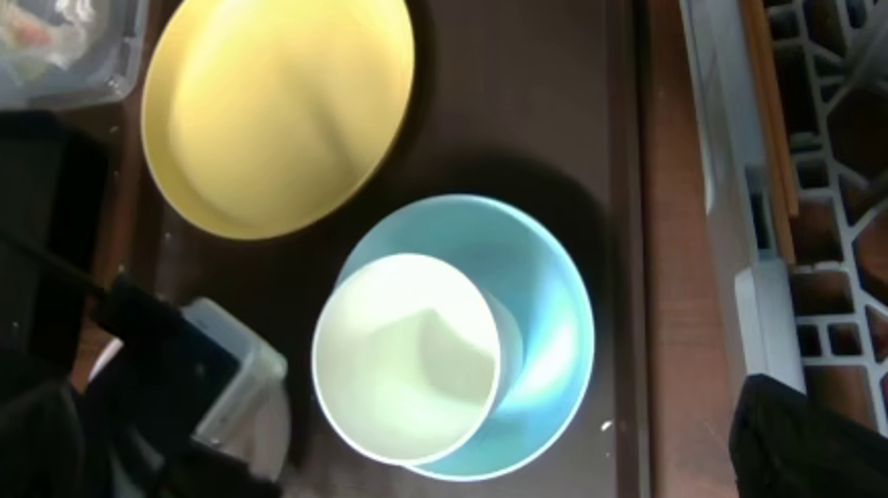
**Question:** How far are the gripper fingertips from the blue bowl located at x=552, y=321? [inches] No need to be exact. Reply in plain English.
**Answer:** Straight-line range from the fingertips to the blue bowl located at x=552, y=321: 9 inches.

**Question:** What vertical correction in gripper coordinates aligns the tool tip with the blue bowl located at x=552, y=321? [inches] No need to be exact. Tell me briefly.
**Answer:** The gripper should go 4 inches down.

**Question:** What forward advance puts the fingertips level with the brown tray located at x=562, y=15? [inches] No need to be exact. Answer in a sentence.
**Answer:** The approach depth from the fingertips to the brown tray located at x=562, y=15 is about 11 inches.

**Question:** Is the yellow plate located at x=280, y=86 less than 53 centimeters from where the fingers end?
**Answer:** Yes.

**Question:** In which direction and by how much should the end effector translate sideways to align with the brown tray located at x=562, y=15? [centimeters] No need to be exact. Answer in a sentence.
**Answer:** With respect to the gripper tips, the lateral displacement of the brown tray located at x=562, y=15 is 9 centimeters right.

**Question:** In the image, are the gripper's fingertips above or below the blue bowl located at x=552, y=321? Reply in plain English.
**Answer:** In the image, the gripper's fingertips are below the blue bowl located at x=552, y=321.

